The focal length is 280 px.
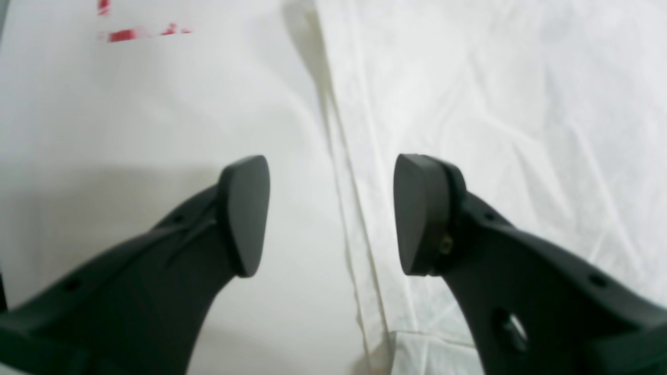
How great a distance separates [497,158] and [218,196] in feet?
0.582

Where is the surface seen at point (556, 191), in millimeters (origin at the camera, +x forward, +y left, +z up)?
(182, -141, -1)

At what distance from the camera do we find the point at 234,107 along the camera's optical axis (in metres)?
0.223

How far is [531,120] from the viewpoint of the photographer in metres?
0.185

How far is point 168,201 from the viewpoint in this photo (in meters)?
0.232

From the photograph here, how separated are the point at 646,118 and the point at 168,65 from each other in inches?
13.52

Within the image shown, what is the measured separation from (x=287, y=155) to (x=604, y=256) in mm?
222

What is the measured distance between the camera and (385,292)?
0.202m

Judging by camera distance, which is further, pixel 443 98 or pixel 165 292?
pixel 443 98

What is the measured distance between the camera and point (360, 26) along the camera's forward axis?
0.205 meters

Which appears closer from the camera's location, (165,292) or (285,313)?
(165,292)

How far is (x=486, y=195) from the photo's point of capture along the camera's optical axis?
0.190 metres

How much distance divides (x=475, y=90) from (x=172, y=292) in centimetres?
20.3

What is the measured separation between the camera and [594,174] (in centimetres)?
17.9

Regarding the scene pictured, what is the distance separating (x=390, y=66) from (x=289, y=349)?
223 mm

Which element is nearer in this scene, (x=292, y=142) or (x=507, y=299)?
(x=507, y=299)

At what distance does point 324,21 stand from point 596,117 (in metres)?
0.195

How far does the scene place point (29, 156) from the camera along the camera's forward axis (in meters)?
0.258

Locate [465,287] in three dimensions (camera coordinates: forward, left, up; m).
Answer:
(0.083, -0.037, -0.028)

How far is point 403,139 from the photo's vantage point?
0.652 feet

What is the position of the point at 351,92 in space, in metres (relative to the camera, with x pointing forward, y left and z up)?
(0.207, -0.009, 0.071)
